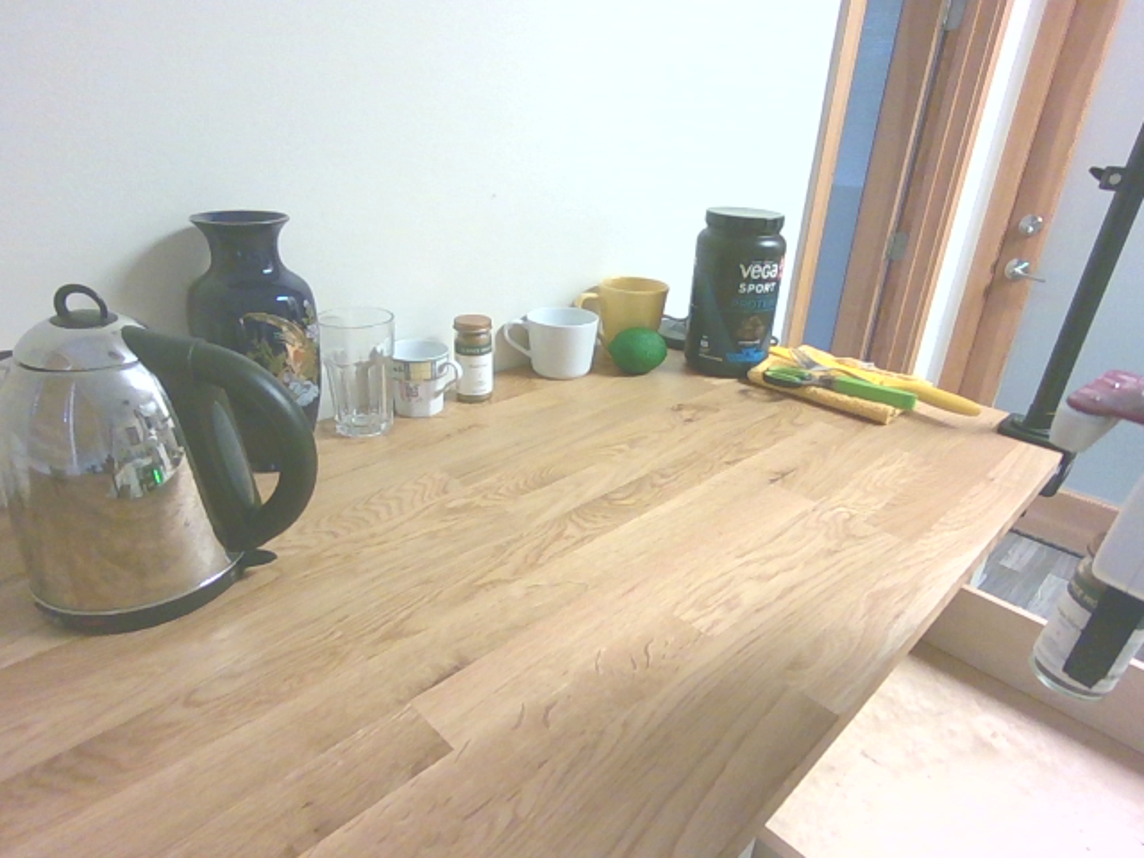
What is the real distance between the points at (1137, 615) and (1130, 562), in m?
0.087
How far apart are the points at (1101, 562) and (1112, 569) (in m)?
0.005
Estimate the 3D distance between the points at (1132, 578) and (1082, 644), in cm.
11.2
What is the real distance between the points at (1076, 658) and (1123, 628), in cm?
4.0
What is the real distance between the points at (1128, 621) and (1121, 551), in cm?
9.4
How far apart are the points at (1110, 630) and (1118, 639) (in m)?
0.006
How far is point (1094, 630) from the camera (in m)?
0.425
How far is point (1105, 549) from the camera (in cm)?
35.4
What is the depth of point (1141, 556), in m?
0.343
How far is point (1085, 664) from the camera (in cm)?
43.7
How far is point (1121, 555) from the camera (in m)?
0.349
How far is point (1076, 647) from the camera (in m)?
0.438
